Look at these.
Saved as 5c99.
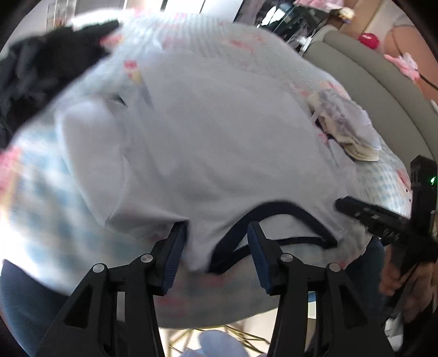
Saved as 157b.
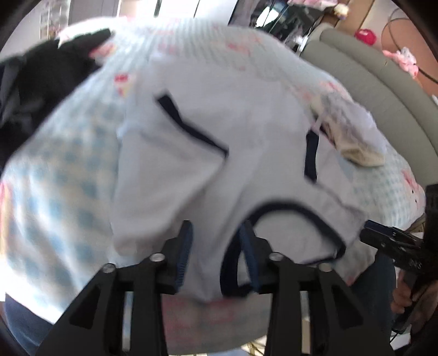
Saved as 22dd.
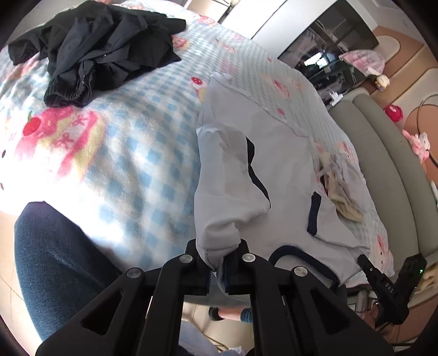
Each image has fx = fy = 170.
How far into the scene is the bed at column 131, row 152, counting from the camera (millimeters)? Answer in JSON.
{"value_mm": 170}
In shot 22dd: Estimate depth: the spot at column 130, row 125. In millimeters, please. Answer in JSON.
{"value_mm": 178}
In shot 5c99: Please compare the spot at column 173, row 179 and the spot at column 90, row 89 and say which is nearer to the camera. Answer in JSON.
{"value": "spot at column 173, row 179"}
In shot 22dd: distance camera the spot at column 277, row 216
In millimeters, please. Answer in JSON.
{"value_mm": 274}
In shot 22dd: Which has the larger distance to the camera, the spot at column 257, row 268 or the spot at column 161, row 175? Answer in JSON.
{"value": "spot at column 161, row 175"}
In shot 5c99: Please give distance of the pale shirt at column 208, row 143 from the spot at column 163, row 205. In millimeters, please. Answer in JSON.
{"value_mm": 98}
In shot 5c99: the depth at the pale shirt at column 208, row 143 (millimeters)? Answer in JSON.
{"value_mm": 203}
